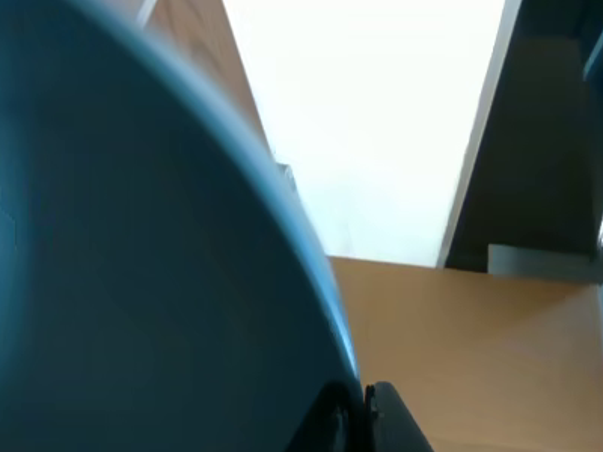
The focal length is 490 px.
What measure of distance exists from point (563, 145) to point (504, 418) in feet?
2.351

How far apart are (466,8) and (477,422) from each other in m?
0.876

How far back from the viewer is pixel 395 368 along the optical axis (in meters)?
1.138

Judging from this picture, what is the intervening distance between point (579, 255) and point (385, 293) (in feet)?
1.698

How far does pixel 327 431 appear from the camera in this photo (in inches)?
2.77

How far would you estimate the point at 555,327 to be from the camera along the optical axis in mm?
1130

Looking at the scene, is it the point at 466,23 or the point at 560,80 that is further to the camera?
the point at 560,80

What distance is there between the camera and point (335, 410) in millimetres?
78

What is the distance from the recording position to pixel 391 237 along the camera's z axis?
1147 millimetres

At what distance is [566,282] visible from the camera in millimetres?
1181

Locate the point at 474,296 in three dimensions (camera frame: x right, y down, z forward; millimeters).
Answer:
(437, 178, 1196)

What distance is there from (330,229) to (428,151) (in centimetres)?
39.1

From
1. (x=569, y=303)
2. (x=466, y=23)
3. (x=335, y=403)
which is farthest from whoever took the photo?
(x=569, y=303)

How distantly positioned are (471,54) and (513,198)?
0.656m

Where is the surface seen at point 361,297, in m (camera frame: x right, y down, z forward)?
(0.153, 0.182, 1.232)

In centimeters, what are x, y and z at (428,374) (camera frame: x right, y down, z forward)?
(30.1, 35.0, 112.2)

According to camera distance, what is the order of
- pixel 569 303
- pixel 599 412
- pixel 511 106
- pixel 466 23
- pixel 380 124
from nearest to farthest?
1. pixel 466 23
2. pixel 380 124
3. pixel 599 412
4. pixel 569 303
5. pixel 511 106

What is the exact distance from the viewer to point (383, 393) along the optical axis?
0.271ft

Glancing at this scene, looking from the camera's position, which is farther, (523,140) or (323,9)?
(523,140)

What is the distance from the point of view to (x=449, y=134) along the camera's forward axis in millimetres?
791

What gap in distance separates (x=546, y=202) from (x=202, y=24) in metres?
0.959

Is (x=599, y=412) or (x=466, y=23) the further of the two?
(x=599, y=412)

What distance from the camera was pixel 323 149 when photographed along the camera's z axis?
0.897 meters
